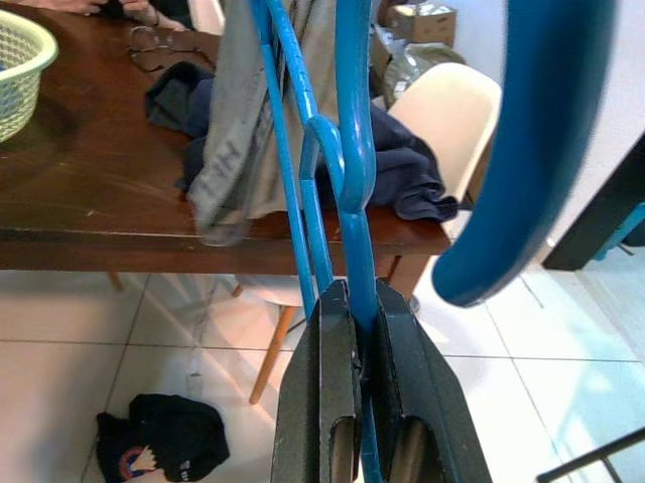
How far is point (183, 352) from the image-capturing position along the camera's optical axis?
1.004 meters

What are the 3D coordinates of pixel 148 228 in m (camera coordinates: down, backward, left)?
(-0.008, -0.399, 0.161)

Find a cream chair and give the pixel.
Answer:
[443, 116]

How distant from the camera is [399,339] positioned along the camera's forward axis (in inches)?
3.08

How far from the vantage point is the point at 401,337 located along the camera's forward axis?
79 mm

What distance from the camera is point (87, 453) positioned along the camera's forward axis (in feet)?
2.725

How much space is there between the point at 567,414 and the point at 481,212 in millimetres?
1318

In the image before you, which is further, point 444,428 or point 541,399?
point 541,399

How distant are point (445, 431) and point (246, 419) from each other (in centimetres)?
95.8

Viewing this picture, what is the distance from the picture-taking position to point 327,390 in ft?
0.227

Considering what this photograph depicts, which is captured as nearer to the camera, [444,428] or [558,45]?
[558,45]

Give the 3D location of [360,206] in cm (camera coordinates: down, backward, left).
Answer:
(-0.6, -8.5, -0.9)

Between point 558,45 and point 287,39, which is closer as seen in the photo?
point 558,45

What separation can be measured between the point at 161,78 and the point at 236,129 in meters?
0.352

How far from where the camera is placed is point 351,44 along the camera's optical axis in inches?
3.02

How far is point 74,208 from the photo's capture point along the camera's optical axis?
0.398 m

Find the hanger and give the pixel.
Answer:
(301, 202)

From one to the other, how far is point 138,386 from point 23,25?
732mm

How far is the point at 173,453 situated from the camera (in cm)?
81.6
